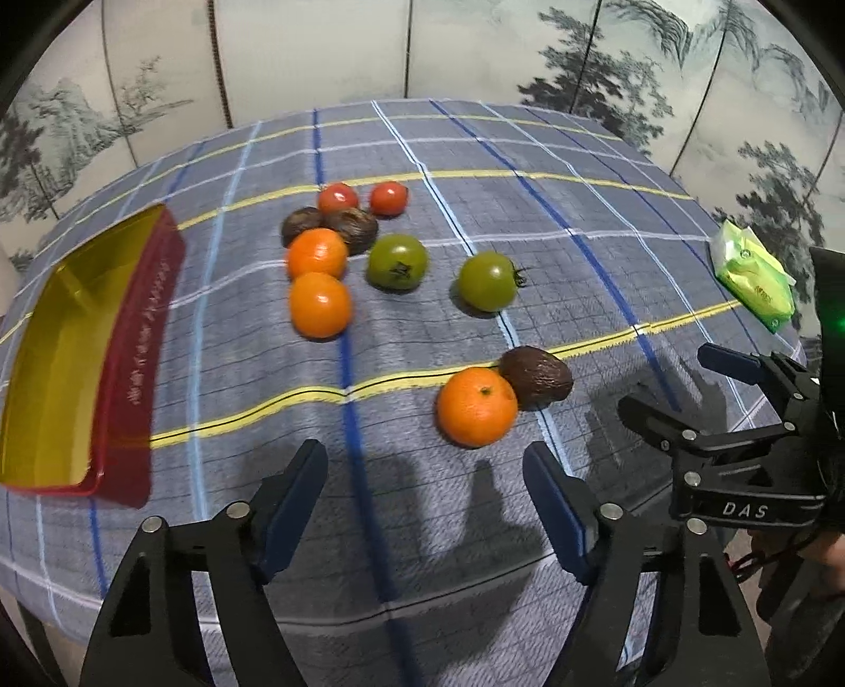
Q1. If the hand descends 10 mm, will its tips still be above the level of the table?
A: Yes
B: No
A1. A

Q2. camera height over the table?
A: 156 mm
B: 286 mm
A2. A

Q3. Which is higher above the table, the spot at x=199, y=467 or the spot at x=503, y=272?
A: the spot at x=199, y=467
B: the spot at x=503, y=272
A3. B

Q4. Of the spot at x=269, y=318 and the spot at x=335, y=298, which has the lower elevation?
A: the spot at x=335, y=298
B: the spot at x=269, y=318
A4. B

